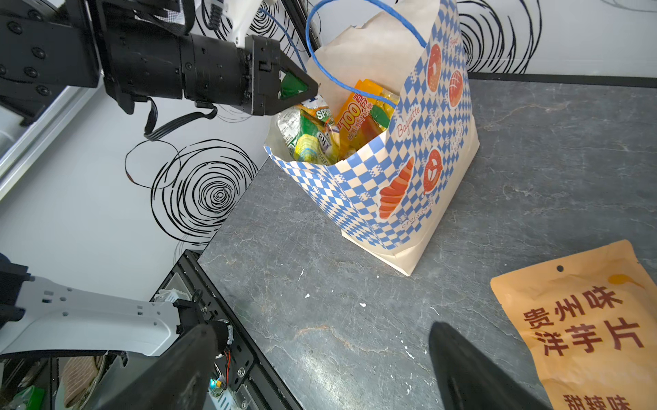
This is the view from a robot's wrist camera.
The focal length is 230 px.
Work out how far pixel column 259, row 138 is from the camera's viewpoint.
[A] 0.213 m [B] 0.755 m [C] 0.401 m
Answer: B
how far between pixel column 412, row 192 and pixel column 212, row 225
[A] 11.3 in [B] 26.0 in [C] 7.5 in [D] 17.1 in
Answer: B
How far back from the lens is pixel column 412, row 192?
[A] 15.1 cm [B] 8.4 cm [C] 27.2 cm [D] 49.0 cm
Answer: C
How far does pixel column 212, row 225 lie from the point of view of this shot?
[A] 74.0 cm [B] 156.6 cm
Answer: A
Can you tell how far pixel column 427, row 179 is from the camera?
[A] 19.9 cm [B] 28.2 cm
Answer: B
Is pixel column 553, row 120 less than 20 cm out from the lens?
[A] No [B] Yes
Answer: A
